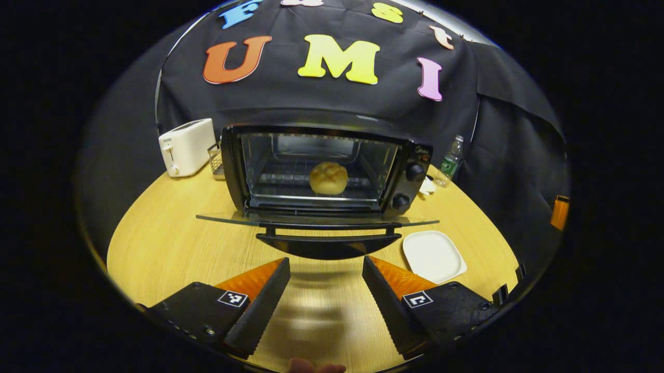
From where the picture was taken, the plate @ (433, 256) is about 9.0 inches away.
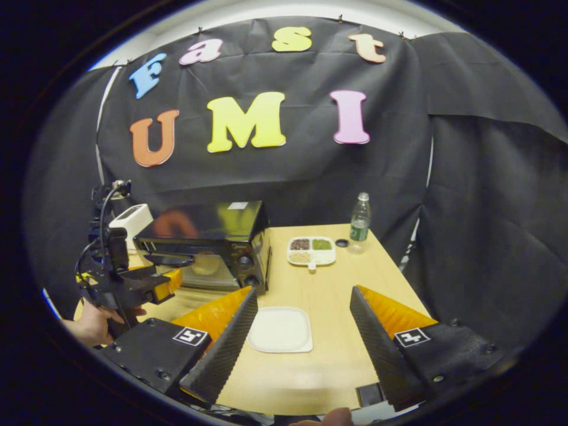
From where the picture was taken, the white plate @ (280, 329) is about 13.4 inches away.
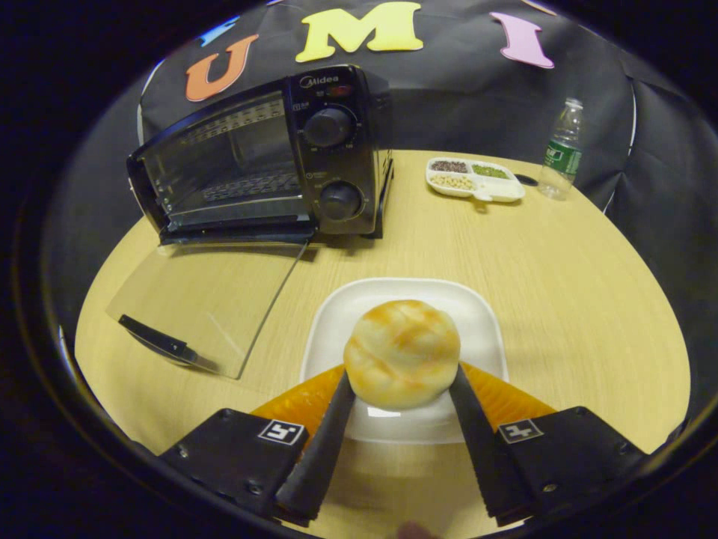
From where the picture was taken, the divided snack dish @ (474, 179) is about 11.9 inches away.
